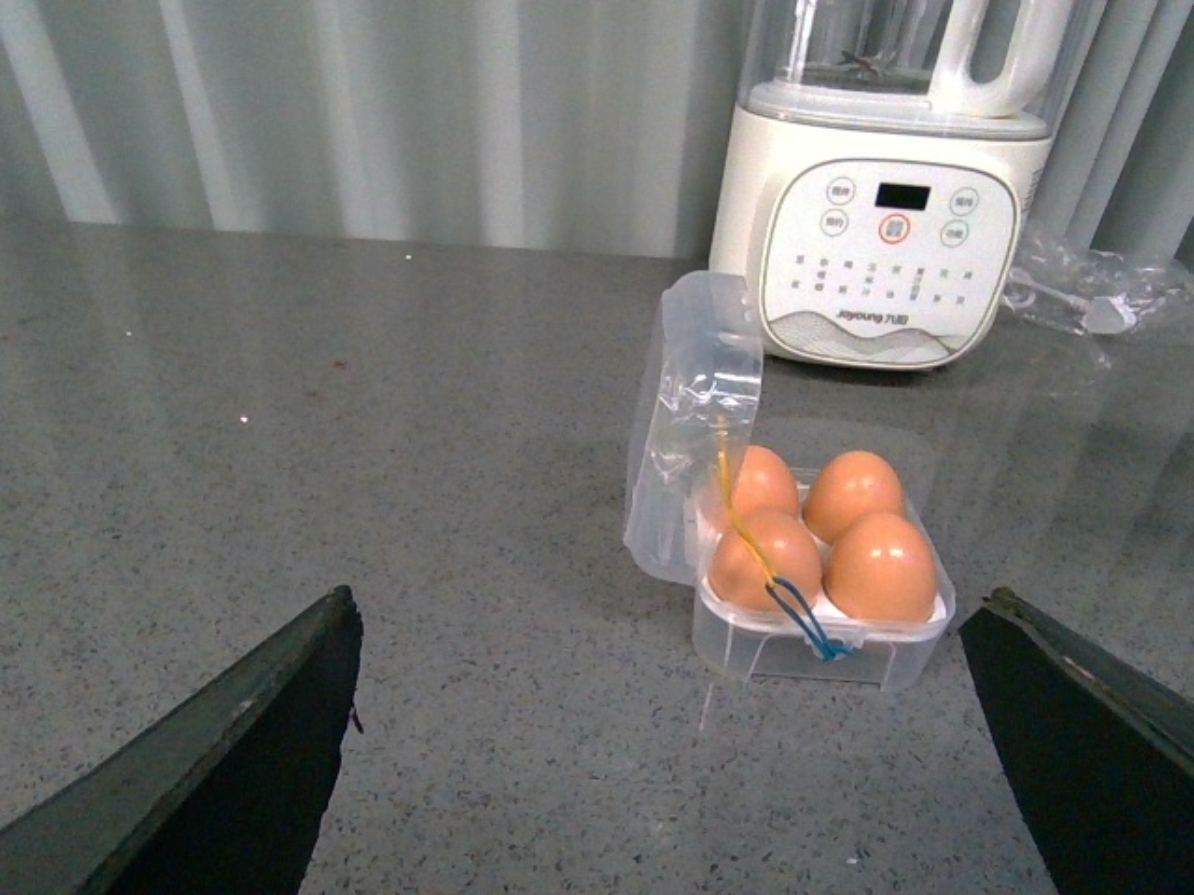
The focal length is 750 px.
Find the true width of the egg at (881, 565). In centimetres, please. About 3.9 cm.
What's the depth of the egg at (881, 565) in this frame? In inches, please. Close to 10.8 in.
